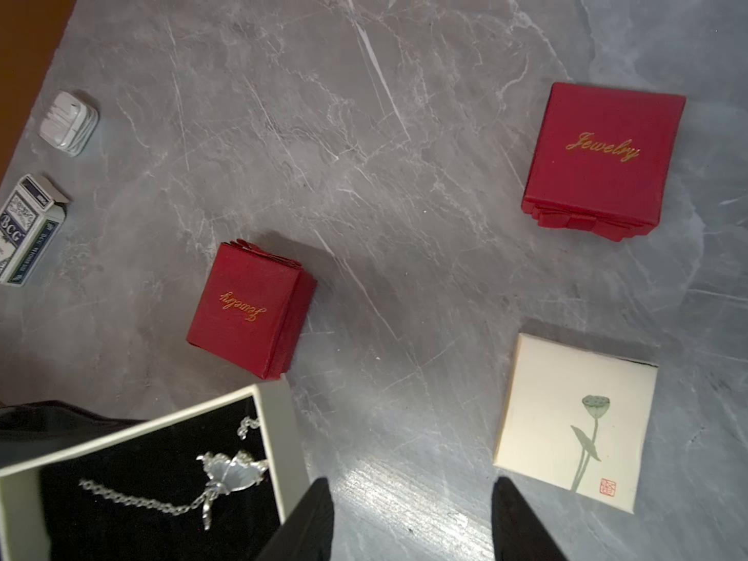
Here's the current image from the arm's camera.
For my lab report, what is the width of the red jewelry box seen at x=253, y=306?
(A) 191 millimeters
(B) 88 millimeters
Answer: B
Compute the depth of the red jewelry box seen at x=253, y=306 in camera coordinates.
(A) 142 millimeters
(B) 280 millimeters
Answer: B
